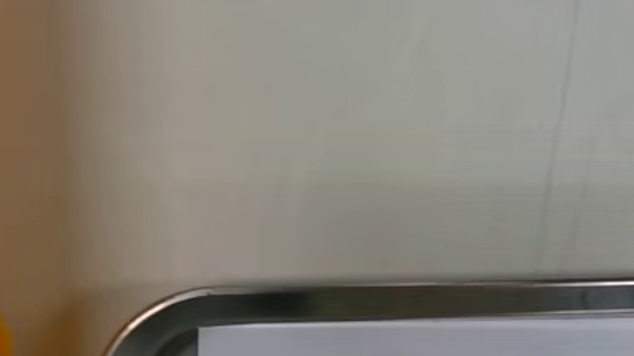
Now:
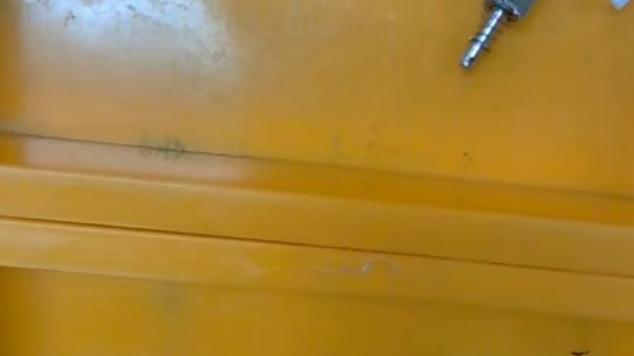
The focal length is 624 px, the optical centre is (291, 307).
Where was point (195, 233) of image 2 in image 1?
out of view
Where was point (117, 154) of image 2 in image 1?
out of view
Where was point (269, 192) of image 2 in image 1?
out of view
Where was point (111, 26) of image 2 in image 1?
out of view
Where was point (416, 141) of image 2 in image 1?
out of view
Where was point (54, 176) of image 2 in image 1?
out of view
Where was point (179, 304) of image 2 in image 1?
out of view
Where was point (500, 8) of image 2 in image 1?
out of view
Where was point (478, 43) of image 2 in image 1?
out of view
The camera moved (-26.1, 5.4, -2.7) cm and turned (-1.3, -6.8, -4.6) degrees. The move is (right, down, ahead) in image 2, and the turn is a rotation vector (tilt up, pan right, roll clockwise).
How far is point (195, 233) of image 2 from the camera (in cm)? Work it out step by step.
Match in image 1: out of view, so can't triangulate
Estimated depth: about 18.8 cm
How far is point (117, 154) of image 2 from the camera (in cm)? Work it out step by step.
Match in image 1: out of view, so can't triangulate
Estimated depth: about 23.9 cm
